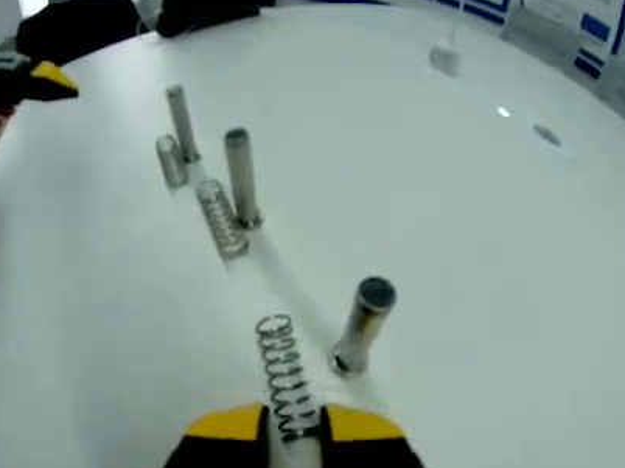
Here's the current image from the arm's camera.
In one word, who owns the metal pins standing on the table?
Unknown
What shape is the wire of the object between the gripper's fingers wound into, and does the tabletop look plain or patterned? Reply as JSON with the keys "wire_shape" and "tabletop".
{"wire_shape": "coil", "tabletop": "plain"}
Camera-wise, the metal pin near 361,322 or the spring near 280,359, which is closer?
The metal pin.
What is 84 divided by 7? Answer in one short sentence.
84 divided by 7 is 12.
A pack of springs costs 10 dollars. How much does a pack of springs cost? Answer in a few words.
10 dollars
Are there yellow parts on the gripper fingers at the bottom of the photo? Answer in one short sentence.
Yes, the gripper fingers have yellow parts.
